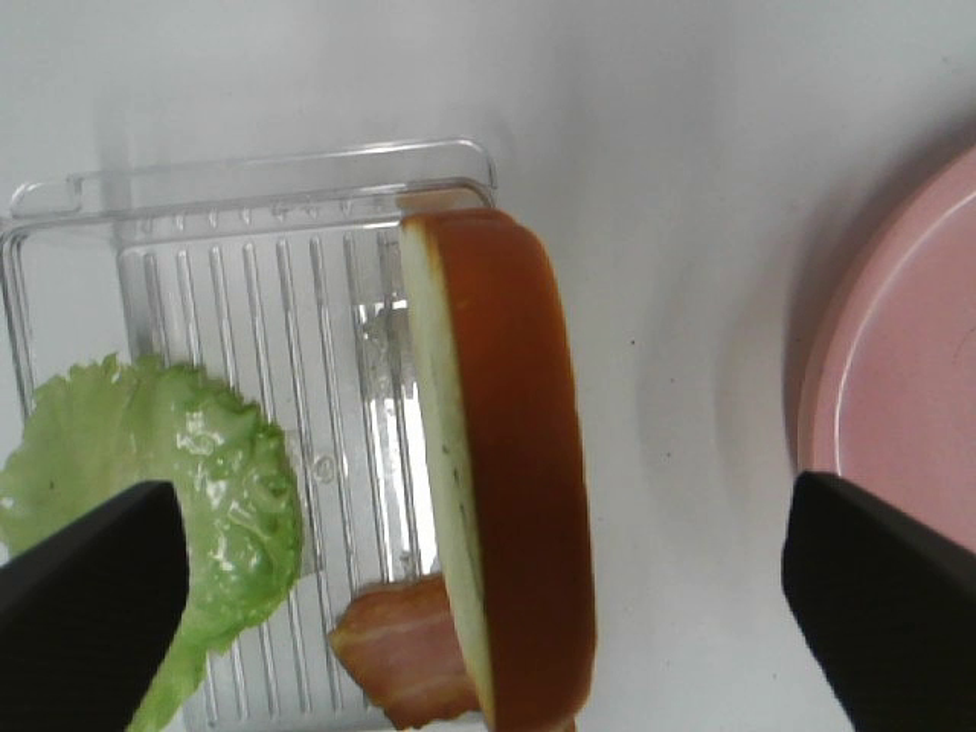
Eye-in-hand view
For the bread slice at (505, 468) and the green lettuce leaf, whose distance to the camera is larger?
green lettuce leaf
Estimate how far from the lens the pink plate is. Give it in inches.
9.6
